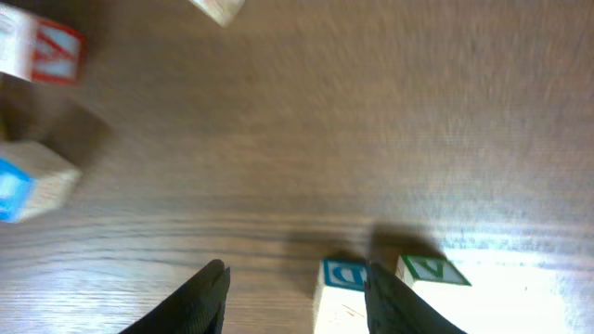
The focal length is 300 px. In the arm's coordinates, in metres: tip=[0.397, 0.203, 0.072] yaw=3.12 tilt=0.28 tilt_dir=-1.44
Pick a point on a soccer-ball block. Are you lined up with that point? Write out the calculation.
Soccer-ball block: pixel (40, 176)
Going straight down, the gripper lands at: (301, 204)
Gap right in the picture ≈ -0.135 m
Gap up in the picture ≈ 0.020 m
Picture right, in the arm's axes = (cos(yaw), sin(yaw)) = (cos(3.12), sin(3.12)) = (-1.000, 0.022)
Picture up, in the arm's axes = (-sin(yaw), cos(yaw)) = (-0.022, -1.000)
Move = gap right · picture right + gap up · picture up = -0.135 · (-1.000, 0.022) + 0.020 · (-0.022, -1.000) = (0.135, -0.023) m
Goal = tip + move = (0.397, 0.203) + (0.135, -0.023) = (0.532, 0.180) m
Length of the move = √(0.135² + (-0.023)²) = 0.137 m
Lined up (within 0.02 m)? 0.137 ≥ 0.02, so no
